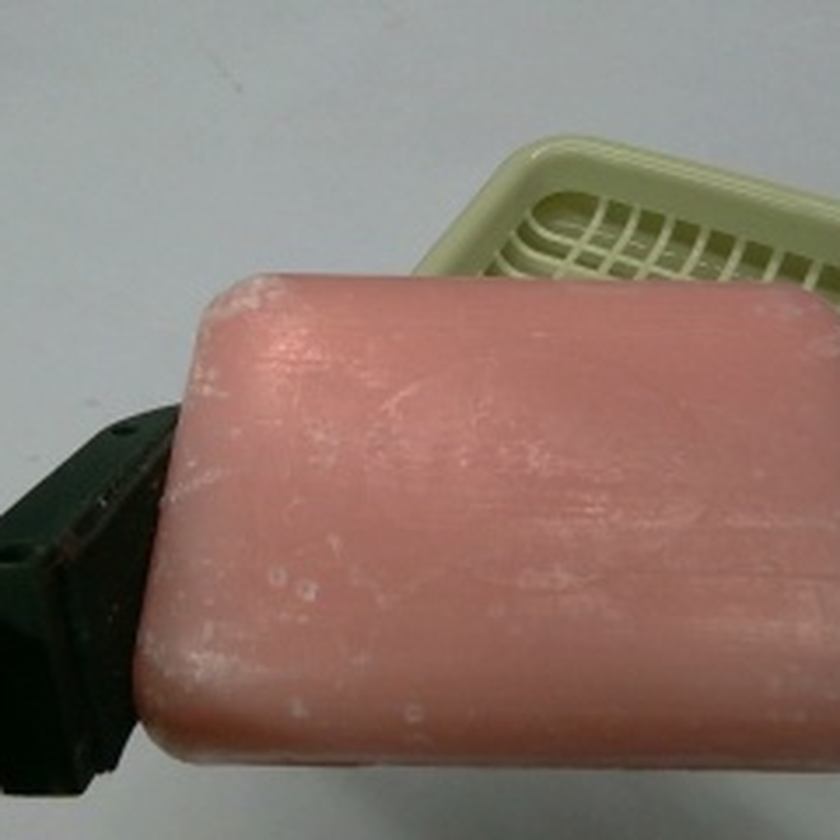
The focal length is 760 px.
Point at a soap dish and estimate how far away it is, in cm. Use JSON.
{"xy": [593, 208], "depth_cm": 21.6}
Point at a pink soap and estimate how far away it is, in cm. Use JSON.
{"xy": [537, 537], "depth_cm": 7.1}
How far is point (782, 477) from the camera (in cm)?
7.4
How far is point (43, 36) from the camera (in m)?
0.350
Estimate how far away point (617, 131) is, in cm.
26.1
